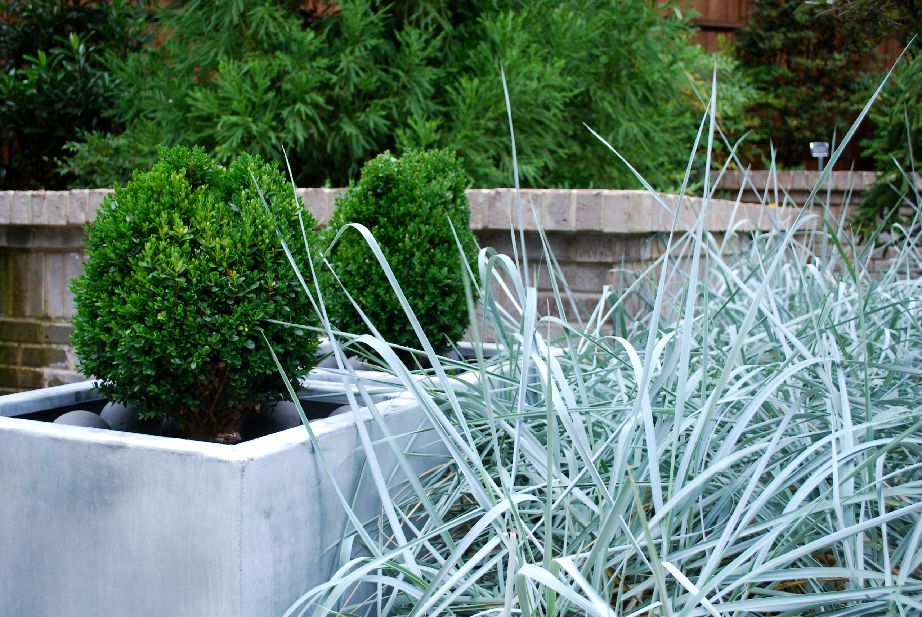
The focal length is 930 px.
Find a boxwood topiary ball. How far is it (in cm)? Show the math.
Position in the image: (196, 293)
Opposite edges: (177, 426), (207, 155)
Span in pixels = √((207 - 177)² + (426 - 155)²) = 273 px
Real span ≈ 48.0 cm
Distance from the camera = focal length × real span / span in pixels = 930 × 48.0 / 273 = 163.5 cm
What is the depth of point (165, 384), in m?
1.626
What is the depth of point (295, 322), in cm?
171.0
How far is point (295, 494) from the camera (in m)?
1.510
